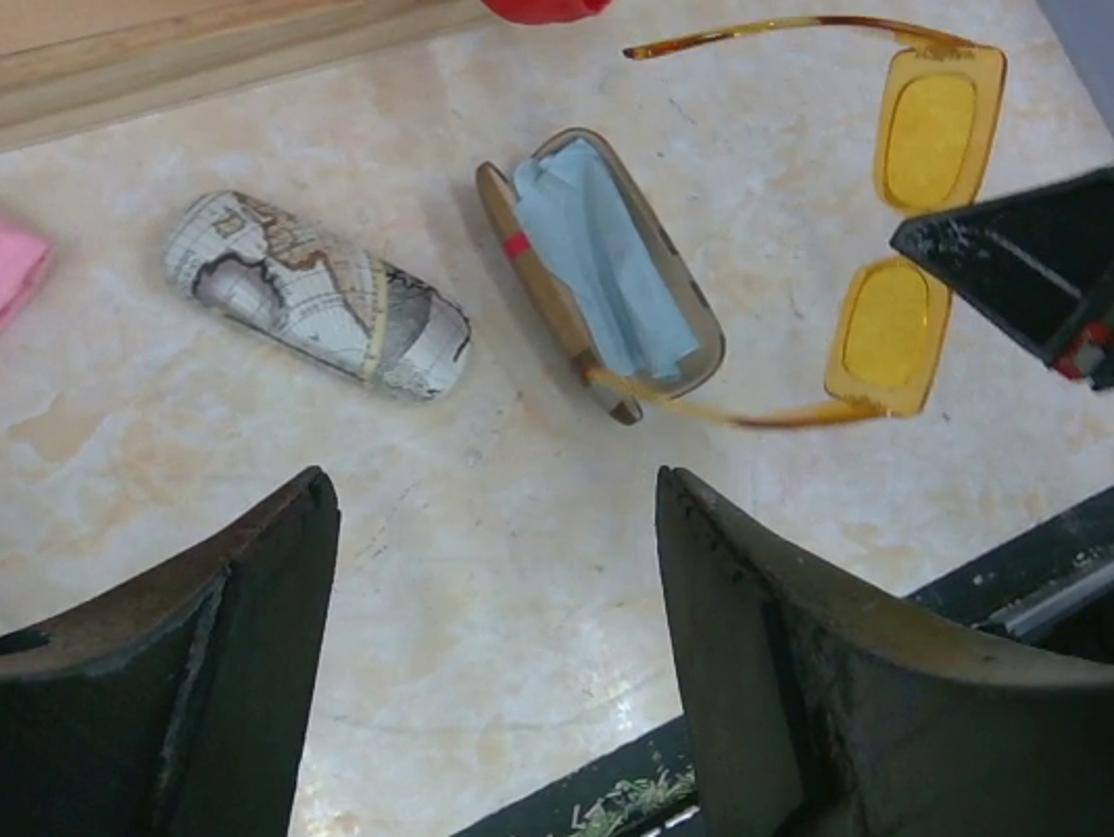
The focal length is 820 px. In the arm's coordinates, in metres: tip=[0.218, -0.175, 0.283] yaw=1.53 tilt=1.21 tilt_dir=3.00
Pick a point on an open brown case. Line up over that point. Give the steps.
Open brown case: pixel (597, 270)
Where the gripper would land: (362, 597)
Offset right in the image ≈ 0.118 m
Offset up in the image ≈ 0.179 m
Image right, in the arm's axes = (cos(yaw), sin(yaw)) = (cos(1.53), sin(1.53)) = (0.041, 0.999)
Image up, in the arm's axes = (-sin(yaw), cos(yaw)) = (-0.999, 0.041)
Move = offset right × image right + offset up × image up = 0.118 × (0.041, 0.999) + 0.179 × (-0.999, 0.041) = (-0.174, 0.125) m
Target = tip + move = (0.218, -0.175) + (-0.174, 0.125) = (0.044, -0.050) m
Distance to move = √((-0.174)² + 0.125²) = 0.214 m
Lined up already (within 0.02 m)? 0.214 ≥ 0.02, so no
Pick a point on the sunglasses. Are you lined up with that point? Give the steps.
Sunglasses: pixel (937, 130)
Where the gripper would land: (362, 597)
Offset right in the image ≈ 0.189 m
Offset up in the image ≈ 0.162 m
Image right, in the arm's axes = (cos(yaw), sin(yaw)) = (cos(1.53), sin(1.53)) = (0.041, 0.999)
Image up, in the arm's axes = (-sin(yaw), cos(yaw)) = (-0.999, 0.041)
Move = offset right × image right + offset up × image up = 0.189 × (0.041, 0.999) + 0.162 × (-0.999, 0.041) = (-0.154, 0.195) m
Target = tip + move = (0.218, -0.175) + (-0.154, 0.195) = (0.064, 0.020) m
Distance to move = √((-0.154)² + 0.195²) = 0.248 m
Lined up (within 0.02 m)? 0.248 ≥ 0.02, so no
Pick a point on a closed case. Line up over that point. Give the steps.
Closed case: pixel (316, 291)
Where the gripper would land: (362, 597)
Offset right in the image ≈ -0.035 m
Offset up in the image ≈ 0.139 m
Image right, in the arm's axes = (cos(yaw), sin(yaw)) = (cos(1.53), sin(1.53)) = (0.041, 0.999)
Image up, in the arm's axes = (-sin(yaw), cos(yaw)) = (-0.999, 0.041)
Move = offset right × image right + offset up × image up = -0.035 × (0.041, 0.999) + 0.139 × (-0.999, 0.041) = (-0.140, -0.029) m
Target = tip + move = (0.218, -0.175) + (-0.140, -0.029) = (0.078, -0.204) m
Distance to move = √((-0.140)² + (-0.029)²) = 0.143 m
Lined up already (within 0.02 m)? 0.143 ≥ 0.02, so no
